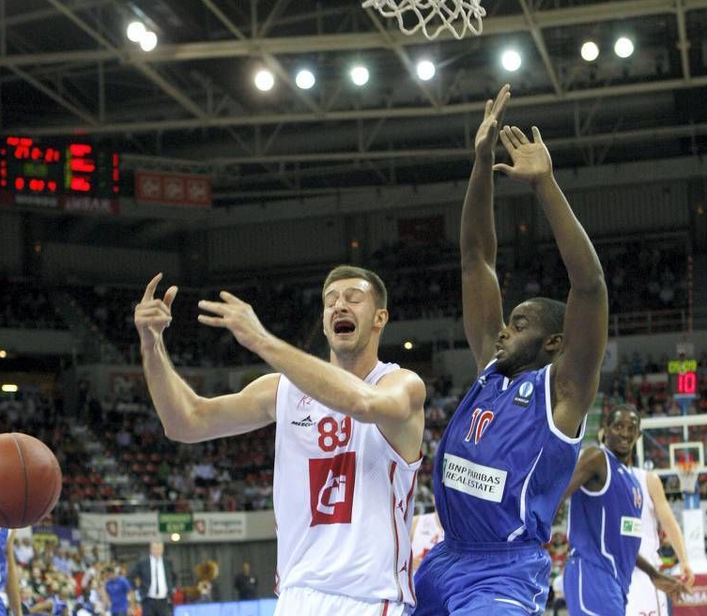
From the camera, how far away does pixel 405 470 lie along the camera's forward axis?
4537mm

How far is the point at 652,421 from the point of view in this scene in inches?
672

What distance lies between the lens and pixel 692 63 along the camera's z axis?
26.8m

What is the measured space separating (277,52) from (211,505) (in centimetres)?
1044

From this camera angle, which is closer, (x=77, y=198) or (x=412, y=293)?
(x=77, y=198)

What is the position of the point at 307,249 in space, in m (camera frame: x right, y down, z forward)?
(-1.33, -1.70, 35.73)

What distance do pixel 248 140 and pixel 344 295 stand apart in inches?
1054

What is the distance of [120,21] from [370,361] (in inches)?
763

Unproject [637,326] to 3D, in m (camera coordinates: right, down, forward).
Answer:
(7.05, 0.46, 30.63)

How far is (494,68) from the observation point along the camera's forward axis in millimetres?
26274

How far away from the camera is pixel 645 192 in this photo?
3309cm

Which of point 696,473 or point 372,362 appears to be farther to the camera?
point 696,473

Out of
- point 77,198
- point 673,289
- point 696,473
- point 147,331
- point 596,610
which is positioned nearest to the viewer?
point 147,331

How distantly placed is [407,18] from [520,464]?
20566mm

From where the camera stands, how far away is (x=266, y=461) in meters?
29.4

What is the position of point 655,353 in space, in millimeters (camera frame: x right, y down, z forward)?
(7265, 1094, 29608)

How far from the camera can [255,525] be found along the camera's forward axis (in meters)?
26.4

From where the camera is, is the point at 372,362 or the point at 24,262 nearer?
the point at 372,362

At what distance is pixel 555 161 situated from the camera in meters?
32.4

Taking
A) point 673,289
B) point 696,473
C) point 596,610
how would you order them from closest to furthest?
point 596,610 → point 696,473 → point 673,289

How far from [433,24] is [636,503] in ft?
52.6

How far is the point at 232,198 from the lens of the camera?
34702mm

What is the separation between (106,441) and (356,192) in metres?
9.67
